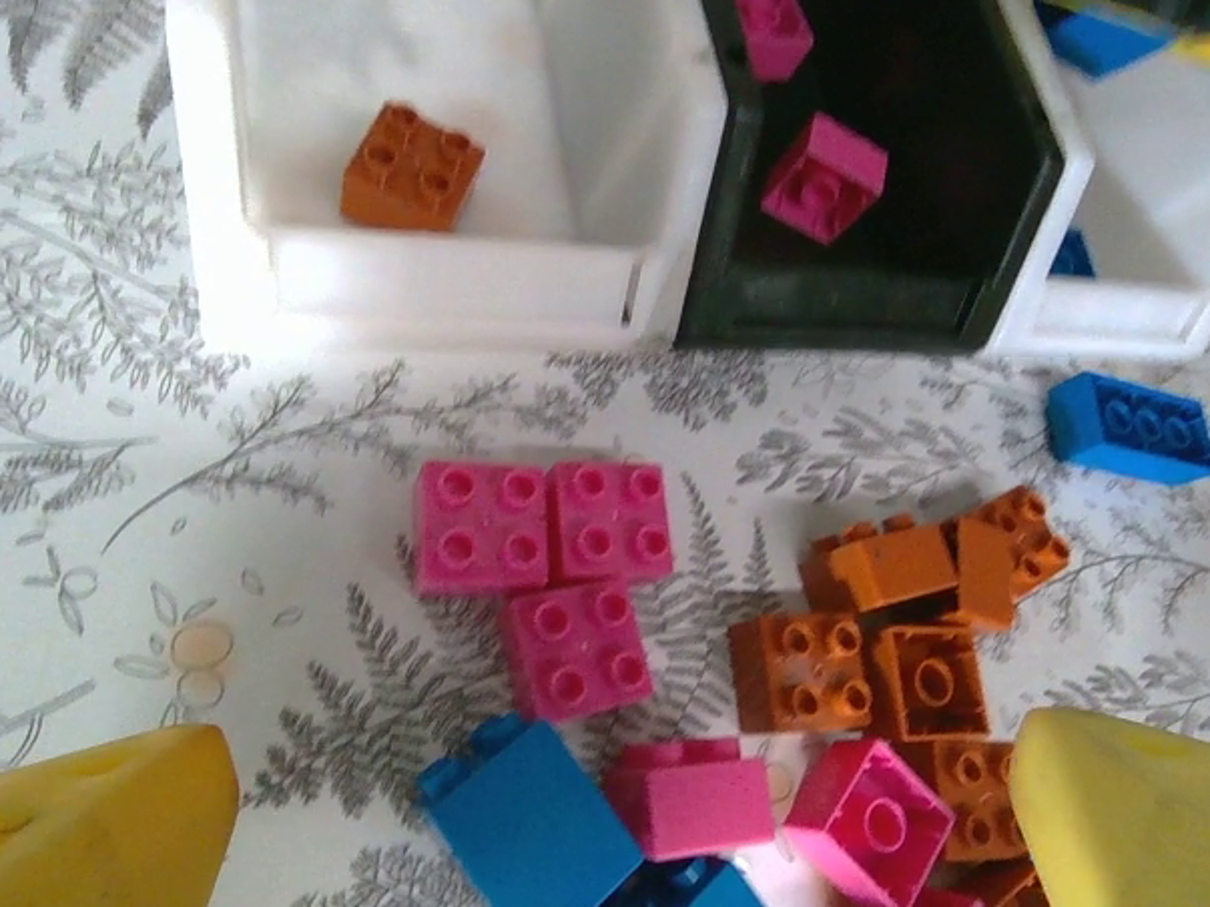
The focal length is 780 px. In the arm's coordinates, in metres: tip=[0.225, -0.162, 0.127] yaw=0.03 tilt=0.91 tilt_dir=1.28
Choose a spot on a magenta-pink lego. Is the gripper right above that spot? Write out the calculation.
Magenta-pink lego: pixel (865, 821)
Spot straight below the gripper: (473, 774)
Gap right in the image ~ 0.106 m
Gap up in the image ~ -0.012 m
Image right, in the arm's axes = (cos(yaw), sin(yaw)) = (cos(0.03), sin(0.03)) = (1.000, 0.030)
Image up, in the arm's axes = (-sin(yaw), cos(yaw)) = (-0.030, 1.000)
Move = gap right * image right + gap up * image up = 0.106 * (1.000, 0.030) + (-0.012) * (-0.030, 1.000) = (0.106, -0.009) m
Target = tip + move = (0.225, -0.162) + (0.106, -0.009) = (0.331, -0.171) m
Distance to move = sqrt(0.106**2 + (-0.009)**2) = 0.106 m
Lined up (within 0.02 m)? 0.106 >= 0.02, so no
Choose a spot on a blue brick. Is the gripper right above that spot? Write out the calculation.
Blue brick: pixel (534, 835)
Spot straight below the gripper: (473, 774)
Gap right in the image ~ 0.014 m
Gap up in the image ~ -0.012 m
Image right, in the arm's axes = (cos(yaw), sin(yaw)) = (cos(0.03), sin(0.03)) = (1.000, 0.030)
Image up, in the arm's axes = (-sin(yaw), cos(yaw)) = (-0.030, 1.000)
Move = gap right * image right + gap up * image up = 0.014 * (1.000, 0.030) + (-0.012) * (-0.030, 1.000) = (0.014, -0.012) m
Target = tip + move = (0.225, -0.162) + (0.014, -0.012) = (0.239, -0.174) m
Distance to move = sqrt(0.014**2 + (-0.012)**2) = 0.018 m
Lined up (within 0.02 m)? 0.018 < 0.02, so yes
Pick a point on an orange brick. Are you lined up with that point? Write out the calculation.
Orange brick: pixel (797, 665)
Spot straight below the gripper: (473, 774)
Gap right in the image ~ 0.091 m
Gap up in the image ~ 0.028 m
Image right, in the arm's axes = (cos(yaw), sin(yaw)) = (cos(0.03), sin(0.03)) = (1.000, 0.030)
Image up, in the arm's axes = (-sin(yaw), cos(yaw)) = (-0.030, 1.000)
Move = gap right * image right + gap up * image up = 0.091 * (1.000, 0.030) + 0.028 * (-0.030, 1.000) = (0.090, 0.031) m
Target = tip + move = (0.225, -0.162) + (0.090, 0.031) = (0.315, -0.131) m
Distance to move = sqrt(0.090**2 + 0.031**2) = 0.095 m
Lined up (within 0.02 m)? 0.095 >= 0.02, so no
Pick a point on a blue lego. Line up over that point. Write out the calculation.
Blue lego: pixel (1110, 424)
Spot straight below the gripper: (473, 774)
Gap right in the image ~ 0.237 m
Gap up in the image ~ 0.122 m
Image right, in the arm's axes = (cos(yaw), sin(yaw)) = (cos(0.03), sin(0.03)) = (1.000, 0.030)
Image up, in the arm's axes = (-sin(yaw), cos(yaw)) = (-0.030, 1.000)
Move = gap right * image right + gap up * image up = 0.237 * (1.000, 0.030) + 0.122 * (-0.030, 1.000) = (0.233, 0.129) m
Target = tip + move = (0.225, -0.162) + (0.233, 0.129) = (0.458, -0.033) m
Distance to move = sqrt(0.233**2 + 0.129**2) = 0.266 m
Lined up before the move (within 0.02 m)? 0.266 >= 0.02, so no
